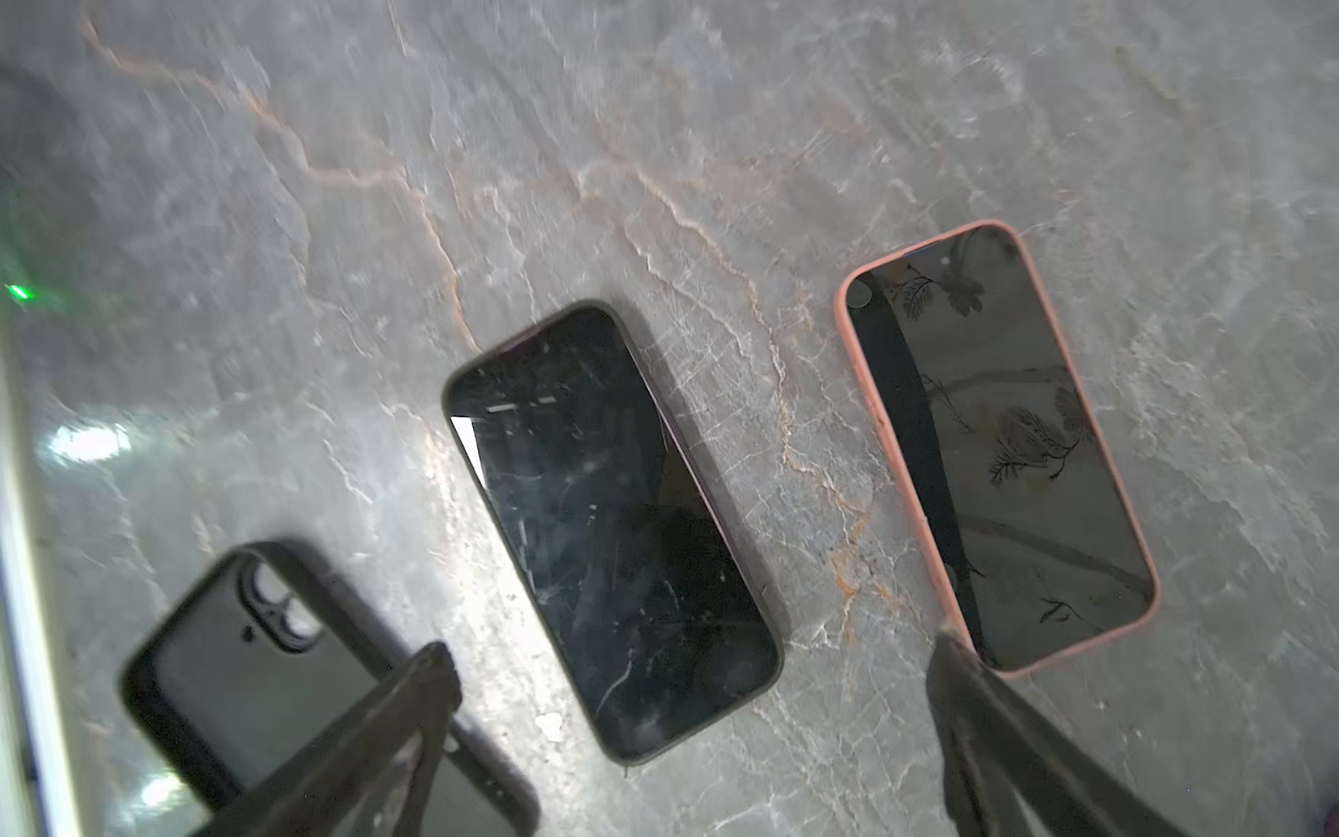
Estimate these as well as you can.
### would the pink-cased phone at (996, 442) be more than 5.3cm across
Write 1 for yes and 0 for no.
1

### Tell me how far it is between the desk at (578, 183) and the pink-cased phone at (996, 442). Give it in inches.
Roughly 7.4in

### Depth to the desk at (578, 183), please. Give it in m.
Roughly 0.195m

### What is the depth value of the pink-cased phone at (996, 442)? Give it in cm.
Roughly 17.5cm

